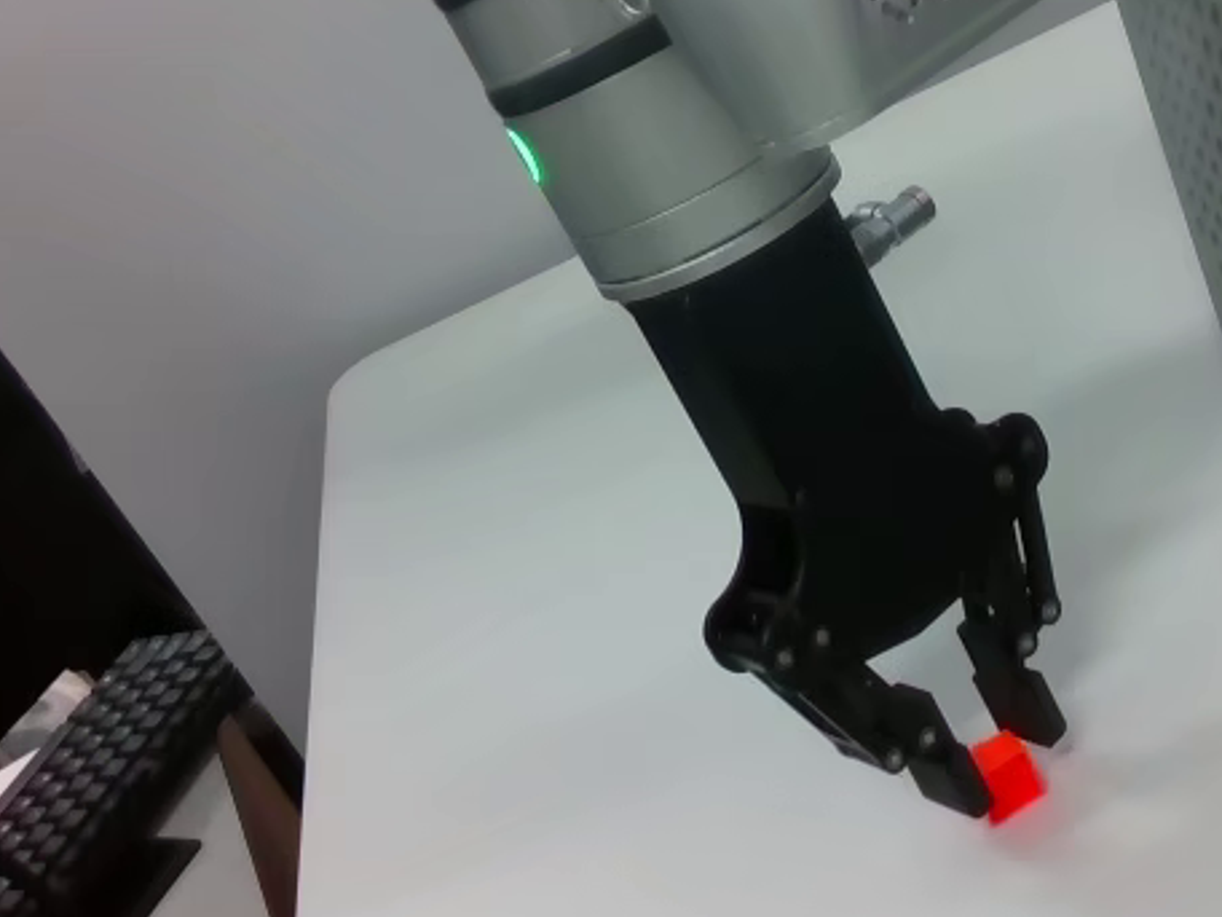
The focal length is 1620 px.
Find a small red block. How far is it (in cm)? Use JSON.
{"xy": [1014, 776], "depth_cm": 39.1}
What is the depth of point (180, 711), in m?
0.973
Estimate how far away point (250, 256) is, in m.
0.796
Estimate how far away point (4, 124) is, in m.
0.742
